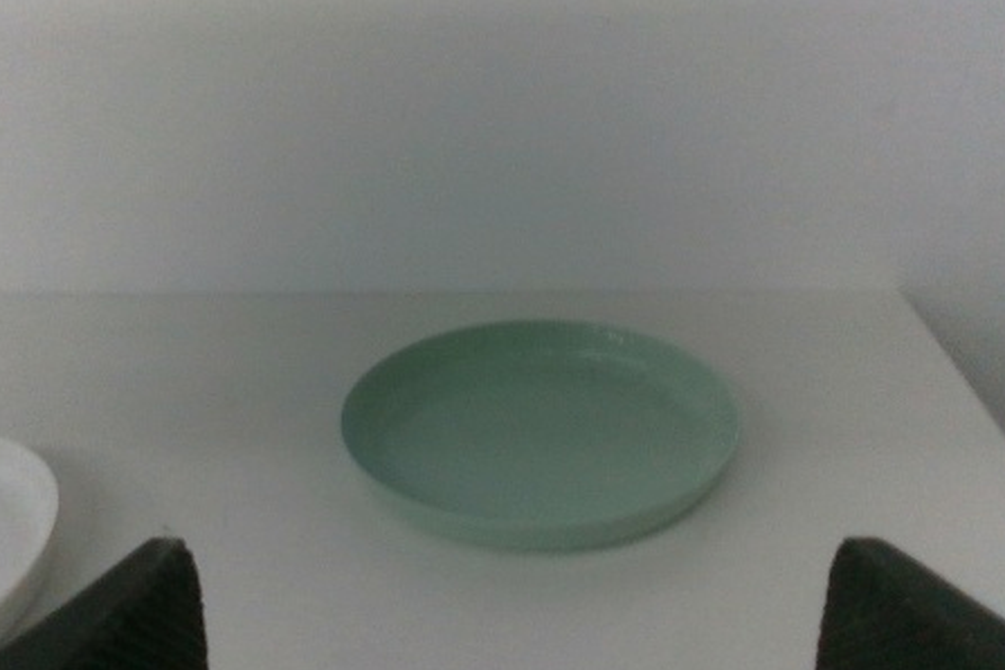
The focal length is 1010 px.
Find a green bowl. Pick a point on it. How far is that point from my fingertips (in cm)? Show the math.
Where the fingertips would meet: pixel (506, 625), depth ≈ 11.9 cm
Green bowl: pixel (540, 432), depth ≈ 49.4 cm
Ahead = object depth - fingertip depth = 49.4 - 11.9 = 37.5 cm
Right of the fingertips ≈ 4.0 cm
Down from the fingertips ≈ 0.8 cm
Straight-line distance = √(ahead² + right² + down²) = √(37.5² + 4.0² + 0.8²) = 37.7 cm
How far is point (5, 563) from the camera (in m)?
0.415
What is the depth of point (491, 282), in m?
0.649
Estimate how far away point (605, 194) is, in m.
0.619
